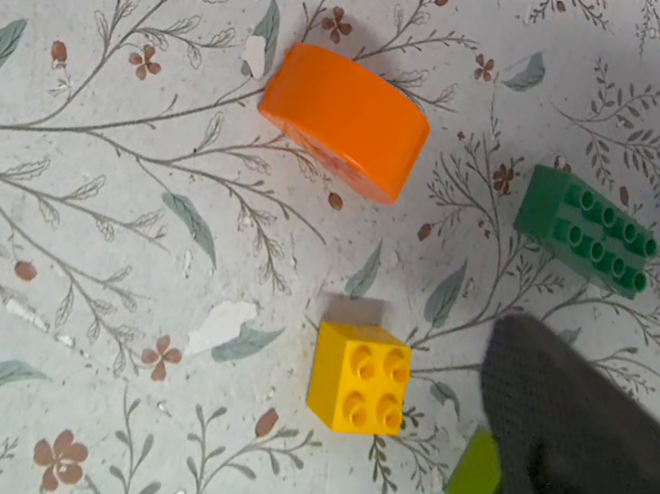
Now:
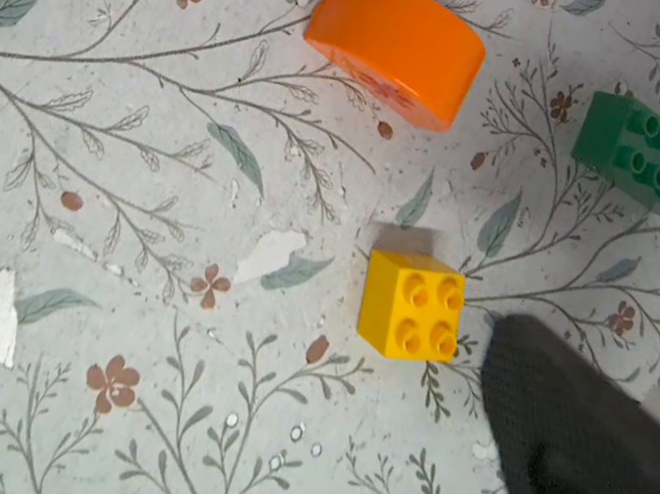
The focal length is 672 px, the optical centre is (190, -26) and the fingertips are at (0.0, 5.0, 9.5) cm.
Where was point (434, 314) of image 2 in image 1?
[380, 386]
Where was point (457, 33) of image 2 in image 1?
[404, 107]
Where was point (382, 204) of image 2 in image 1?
[332, 274]
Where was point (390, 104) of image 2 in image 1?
[340, 175]
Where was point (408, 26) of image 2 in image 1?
[357, 100]
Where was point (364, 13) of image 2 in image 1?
[316, 87]
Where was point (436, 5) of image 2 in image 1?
[383, 80]
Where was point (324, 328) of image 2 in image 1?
[273, 401]
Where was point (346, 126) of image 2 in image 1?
[298, 196]
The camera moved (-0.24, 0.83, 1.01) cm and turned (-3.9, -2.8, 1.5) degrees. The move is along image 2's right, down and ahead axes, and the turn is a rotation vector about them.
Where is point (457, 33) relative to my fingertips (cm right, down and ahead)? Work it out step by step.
In image 1: (404, 107)
Lens distortion: small, but non-square pixels can throw off triangulation
Depth by eye ≈ 23.5 cm
Right of the camera ≈ 9.4 cm
Down from the camera ≈ 1.9 cm
Offset = (right, down, depth) − fingertips = (9.4, 1.9, 23.5) − (0.0, 5.0, 9.5) = (9.4, -3.1, 14.0) cm
Between the fingers? no
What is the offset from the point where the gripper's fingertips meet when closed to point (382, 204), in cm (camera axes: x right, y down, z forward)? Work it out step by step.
In image 1: (332, 274)
Lens distortion: small, but non-square pixels can throw off triangulation
Depth by eye ≈ 27.2 cm
Right of the camera ≈ 7.8 cm
Down from the camera ≈ 8.7 cm
Offset = (right, down, depth) − fingertips = (7.8, 8.7, 27.2) − (0.0, 5.0, 9.5) = (7.8, 3.7, 17.7) cm
Between the fingers? no
